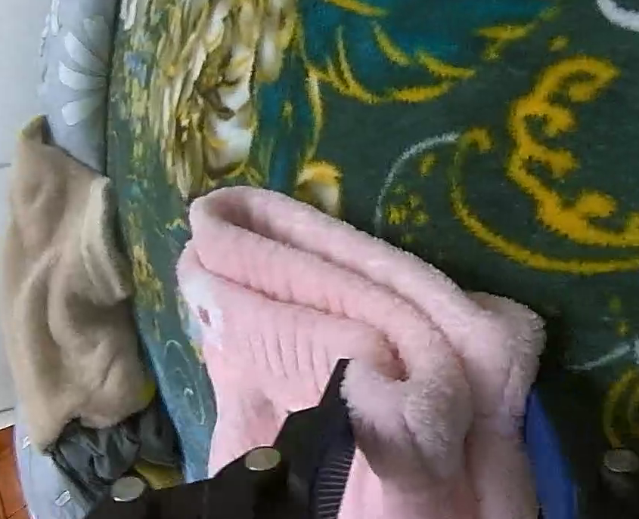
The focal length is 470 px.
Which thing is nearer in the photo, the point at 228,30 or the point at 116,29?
the point at 228,30

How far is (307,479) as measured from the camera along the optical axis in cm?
8.1

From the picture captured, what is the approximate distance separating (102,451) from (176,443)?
0.10 m

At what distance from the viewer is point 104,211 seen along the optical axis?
1.563 feet

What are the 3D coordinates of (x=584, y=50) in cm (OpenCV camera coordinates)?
(6.0, -5.0, 8.8)

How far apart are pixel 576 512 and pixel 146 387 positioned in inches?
20.04

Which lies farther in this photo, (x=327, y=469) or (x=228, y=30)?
(x=228, y=30)

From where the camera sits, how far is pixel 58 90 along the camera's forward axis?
0.48 metres

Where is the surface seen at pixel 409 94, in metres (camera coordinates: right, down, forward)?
(0.026, -0.051, 0.135)

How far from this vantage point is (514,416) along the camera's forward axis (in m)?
0.10

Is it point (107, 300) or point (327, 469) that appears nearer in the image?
point (327, 469)

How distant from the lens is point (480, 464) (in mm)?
107

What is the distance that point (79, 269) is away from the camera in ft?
1.57

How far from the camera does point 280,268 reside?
0.497 feet

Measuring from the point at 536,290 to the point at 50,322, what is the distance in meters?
0.55

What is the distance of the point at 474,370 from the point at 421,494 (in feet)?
0.12

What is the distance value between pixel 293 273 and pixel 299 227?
0.053ft

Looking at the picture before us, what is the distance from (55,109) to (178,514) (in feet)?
1.85

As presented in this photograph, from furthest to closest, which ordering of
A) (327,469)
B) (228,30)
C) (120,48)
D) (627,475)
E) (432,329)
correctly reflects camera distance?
1. (120,48)
2. (228,30)
3. (432,329)
4. (327,469)
5. (627,475)

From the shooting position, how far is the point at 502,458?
10.5 centimetres

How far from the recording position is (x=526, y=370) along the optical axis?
0.331 ft

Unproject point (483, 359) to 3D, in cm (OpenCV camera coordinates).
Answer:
(3.8, 2.4, 10.3)

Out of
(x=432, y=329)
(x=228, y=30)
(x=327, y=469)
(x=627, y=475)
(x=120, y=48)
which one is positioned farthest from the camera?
(x=120, y=48)
